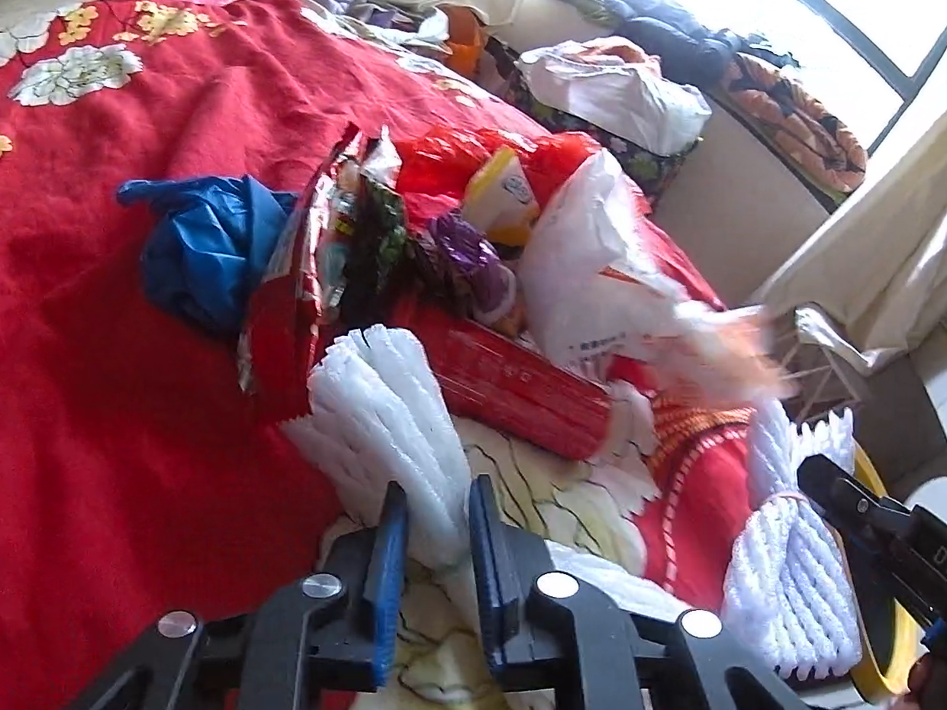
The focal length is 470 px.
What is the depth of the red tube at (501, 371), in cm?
16.7
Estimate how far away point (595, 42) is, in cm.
94.9
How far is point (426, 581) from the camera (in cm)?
12.3
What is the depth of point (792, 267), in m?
0.977
